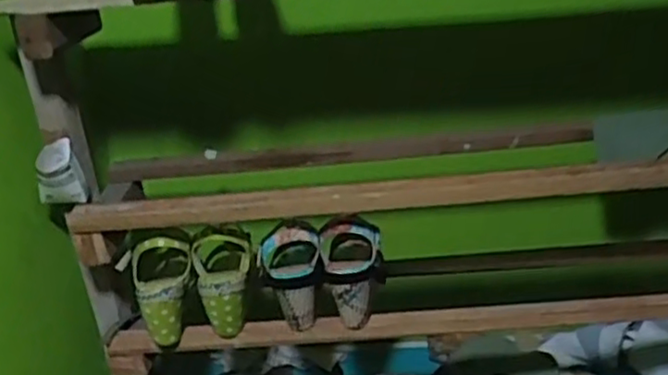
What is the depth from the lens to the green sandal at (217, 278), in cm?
93.2
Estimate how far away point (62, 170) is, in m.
0.878
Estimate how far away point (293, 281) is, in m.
0.891
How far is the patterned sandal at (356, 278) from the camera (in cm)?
92.2
